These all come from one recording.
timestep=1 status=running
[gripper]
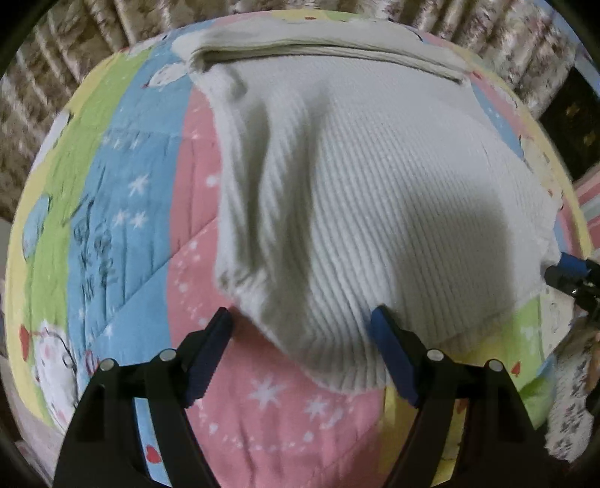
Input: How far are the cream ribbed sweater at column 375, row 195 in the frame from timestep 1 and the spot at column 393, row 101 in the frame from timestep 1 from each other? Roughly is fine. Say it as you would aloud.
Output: five inches
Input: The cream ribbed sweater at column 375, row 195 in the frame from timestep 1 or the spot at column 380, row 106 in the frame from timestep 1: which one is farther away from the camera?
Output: the spot at column 380, row 106 in the frame from timestep 1
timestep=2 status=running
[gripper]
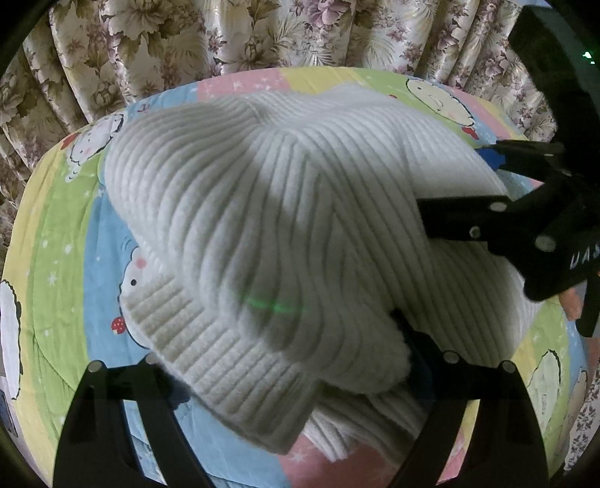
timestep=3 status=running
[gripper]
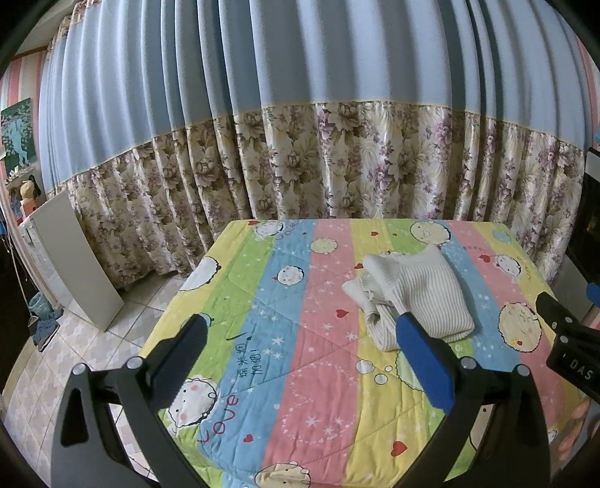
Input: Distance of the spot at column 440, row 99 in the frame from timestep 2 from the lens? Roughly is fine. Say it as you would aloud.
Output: eleven inches
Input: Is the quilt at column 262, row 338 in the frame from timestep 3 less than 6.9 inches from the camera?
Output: no
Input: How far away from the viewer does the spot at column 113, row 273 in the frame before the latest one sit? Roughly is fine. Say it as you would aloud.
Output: five inches
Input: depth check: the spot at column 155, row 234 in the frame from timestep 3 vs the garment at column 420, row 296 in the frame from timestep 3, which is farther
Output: the spot at column 155, row 234 in the frame from timestep 3
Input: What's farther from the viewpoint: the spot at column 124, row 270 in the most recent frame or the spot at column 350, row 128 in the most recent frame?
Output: the spot at column 124, row 270 in the most recent frame
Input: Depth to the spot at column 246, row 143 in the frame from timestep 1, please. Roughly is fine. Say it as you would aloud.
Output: five inches
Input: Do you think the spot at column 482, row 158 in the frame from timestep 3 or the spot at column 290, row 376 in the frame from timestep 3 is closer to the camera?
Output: the spot at column 290, row 376 in the frame from timestep 3
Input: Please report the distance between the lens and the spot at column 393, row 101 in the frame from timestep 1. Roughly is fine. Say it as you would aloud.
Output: seven inches
